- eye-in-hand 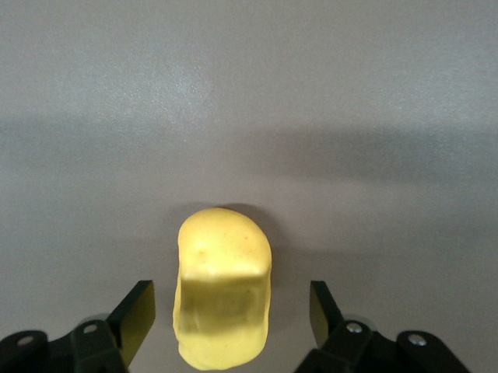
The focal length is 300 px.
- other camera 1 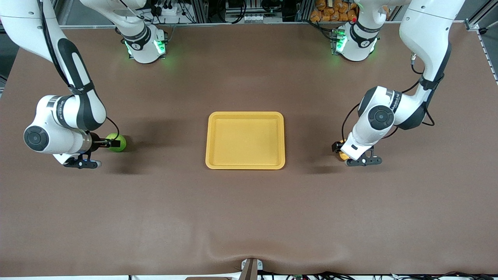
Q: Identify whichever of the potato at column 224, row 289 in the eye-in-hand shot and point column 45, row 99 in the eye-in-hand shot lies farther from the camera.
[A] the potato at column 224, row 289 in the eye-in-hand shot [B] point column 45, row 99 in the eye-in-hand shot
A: B
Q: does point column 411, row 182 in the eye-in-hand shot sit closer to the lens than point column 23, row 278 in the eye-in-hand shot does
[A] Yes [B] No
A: A
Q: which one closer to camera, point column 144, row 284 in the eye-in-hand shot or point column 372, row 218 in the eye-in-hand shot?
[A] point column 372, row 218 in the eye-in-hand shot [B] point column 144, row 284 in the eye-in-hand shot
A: B
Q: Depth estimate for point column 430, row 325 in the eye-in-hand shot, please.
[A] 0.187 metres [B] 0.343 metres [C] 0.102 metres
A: A
